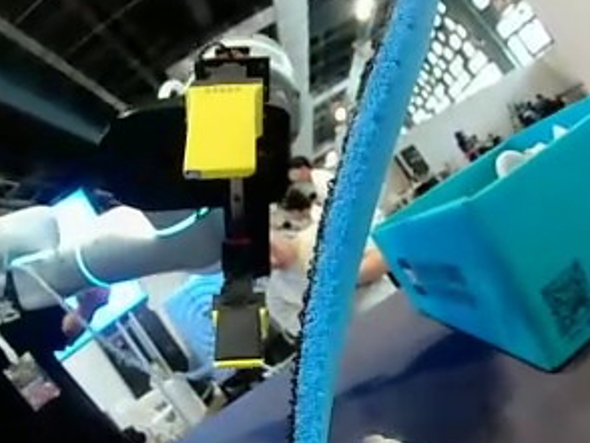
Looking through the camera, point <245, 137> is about 13.2cm away.
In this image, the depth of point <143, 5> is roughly 519.4cm.
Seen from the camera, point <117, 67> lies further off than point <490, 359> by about 567.0cm.
